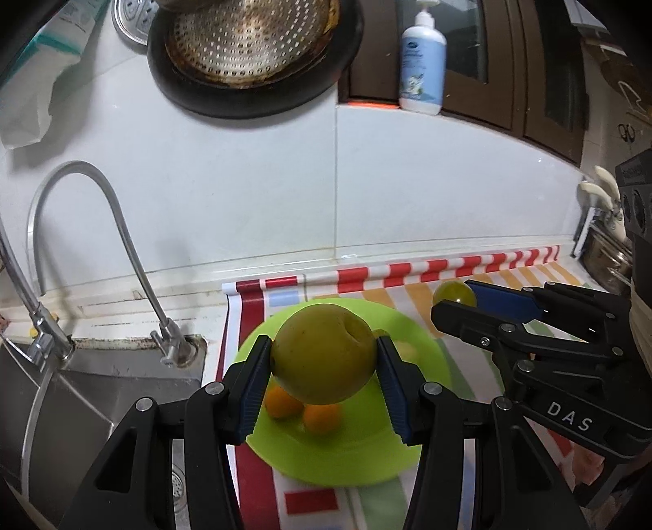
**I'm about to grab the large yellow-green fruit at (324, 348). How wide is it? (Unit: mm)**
Just about 44 mm.

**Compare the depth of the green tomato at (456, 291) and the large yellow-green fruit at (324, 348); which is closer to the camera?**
The large yellow-green fruit is nearer the lens.

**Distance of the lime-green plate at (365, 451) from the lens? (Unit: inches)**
Maybe 6.7 in.

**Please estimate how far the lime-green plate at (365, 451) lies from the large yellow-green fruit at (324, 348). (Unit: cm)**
Somewhere around 14.4 cm.

